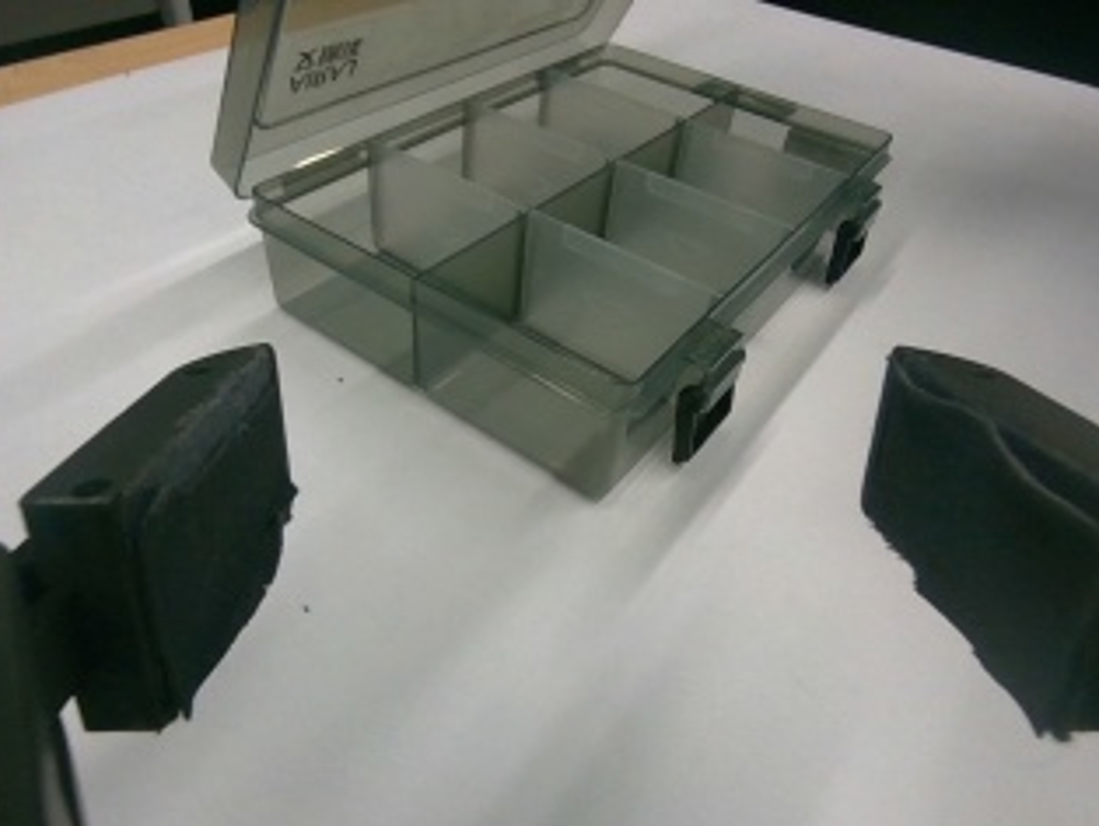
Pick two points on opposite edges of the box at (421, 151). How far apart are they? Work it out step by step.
True size ≈ 16.8 cm
Edges: (233, 55), (759, 325)
Apparent size = √((759 - 233)² + (325 - 55)²) = 591 px
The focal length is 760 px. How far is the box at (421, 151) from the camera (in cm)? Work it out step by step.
Distance = focal length · true size / apparent size = 760 · 16.8 / 591 = 21.6 cm
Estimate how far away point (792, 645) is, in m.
0.172
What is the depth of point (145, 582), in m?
0.068
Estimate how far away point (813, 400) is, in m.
0.236
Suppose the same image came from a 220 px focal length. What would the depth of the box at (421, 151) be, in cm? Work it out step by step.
Distance = focal length · true size / apparent size = 220 · 16.8 / 591 = 6.3 cm
